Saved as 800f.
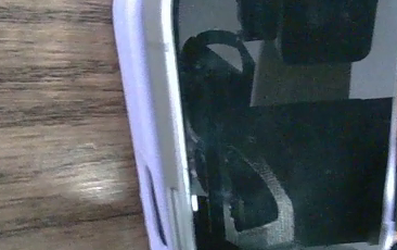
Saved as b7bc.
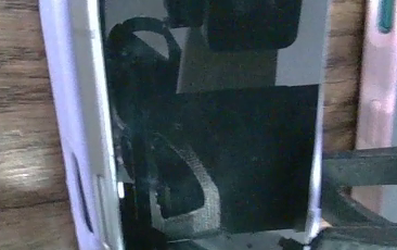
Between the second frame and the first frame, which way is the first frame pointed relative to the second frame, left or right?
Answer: Left.
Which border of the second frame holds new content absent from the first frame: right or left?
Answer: Right.
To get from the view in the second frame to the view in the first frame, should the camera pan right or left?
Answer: Left.
